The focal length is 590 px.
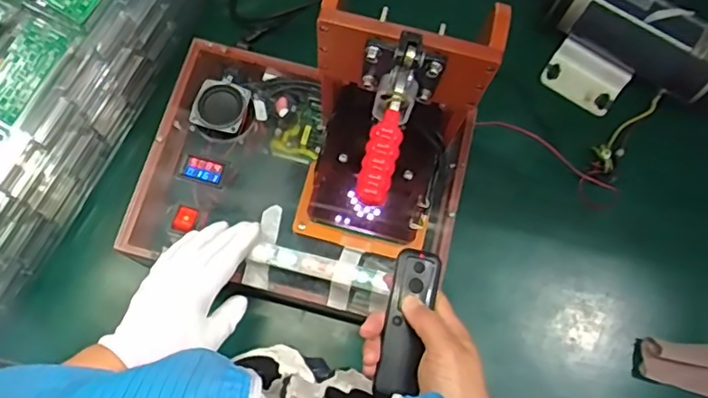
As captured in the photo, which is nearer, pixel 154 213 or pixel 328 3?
pixel 328 3

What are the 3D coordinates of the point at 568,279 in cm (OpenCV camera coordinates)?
(23.5, 8.8, 65.1)

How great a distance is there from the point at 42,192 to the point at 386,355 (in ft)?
1.185

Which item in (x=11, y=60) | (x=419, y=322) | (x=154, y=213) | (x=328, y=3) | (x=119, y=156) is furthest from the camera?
(x=119, y=156)

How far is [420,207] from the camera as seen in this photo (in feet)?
1.778

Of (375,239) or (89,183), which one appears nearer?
(375,239)

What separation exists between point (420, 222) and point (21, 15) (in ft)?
1.373

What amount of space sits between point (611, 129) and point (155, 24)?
1.714ft

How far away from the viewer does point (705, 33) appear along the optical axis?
61.0 centimetres

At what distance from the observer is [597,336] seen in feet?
2.084

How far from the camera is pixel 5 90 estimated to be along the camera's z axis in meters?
0.517

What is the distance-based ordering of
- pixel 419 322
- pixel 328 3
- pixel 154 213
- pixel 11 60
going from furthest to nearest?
pixel 154 213 → pixel 11 60 → pixel 419 322 → pixel 328 3

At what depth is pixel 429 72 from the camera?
401mm

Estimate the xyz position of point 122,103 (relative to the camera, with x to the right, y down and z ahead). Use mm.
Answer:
(-248, -102, 621)

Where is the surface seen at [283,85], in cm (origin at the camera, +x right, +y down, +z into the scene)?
(-7.4, -11.9, 61.1)

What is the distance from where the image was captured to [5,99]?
1.687 ft

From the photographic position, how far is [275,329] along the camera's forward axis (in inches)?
25.28

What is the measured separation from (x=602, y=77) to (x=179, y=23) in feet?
1.612

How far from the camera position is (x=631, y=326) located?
2.087 ft

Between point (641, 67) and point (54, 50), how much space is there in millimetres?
615

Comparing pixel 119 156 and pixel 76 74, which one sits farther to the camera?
pixel 119 156

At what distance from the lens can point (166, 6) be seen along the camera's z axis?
61.1 cm

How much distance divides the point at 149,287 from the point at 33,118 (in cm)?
17.9
